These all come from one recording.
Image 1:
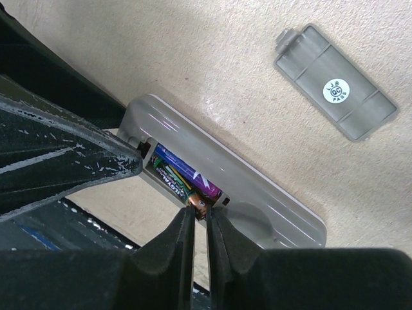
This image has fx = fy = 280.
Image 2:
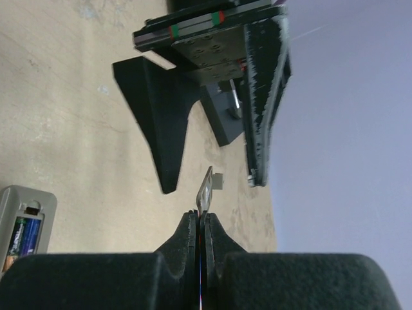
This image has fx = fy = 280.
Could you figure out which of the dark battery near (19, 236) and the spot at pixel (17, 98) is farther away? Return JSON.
{"answer": "spot at pixel (17, 98)"}
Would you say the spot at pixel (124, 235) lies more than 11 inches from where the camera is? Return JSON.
{"answer": true}
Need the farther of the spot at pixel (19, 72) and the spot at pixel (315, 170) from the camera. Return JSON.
{"answer": "spot at pixel (315, 170)"}
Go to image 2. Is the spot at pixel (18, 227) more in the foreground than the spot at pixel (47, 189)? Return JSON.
{"answer": true}
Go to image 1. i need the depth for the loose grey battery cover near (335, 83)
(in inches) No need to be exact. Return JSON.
{"answer_in": 5}
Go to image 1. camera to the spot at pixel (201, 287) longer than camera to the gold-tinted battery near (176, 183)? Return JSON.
{"answer": true}
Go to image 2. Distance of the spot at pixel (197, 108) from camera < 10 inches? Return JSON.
{"answer": false}
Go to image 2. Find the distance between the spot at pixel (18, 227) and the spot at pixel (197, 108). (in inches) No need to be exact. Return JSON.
{"answer_in": 15}
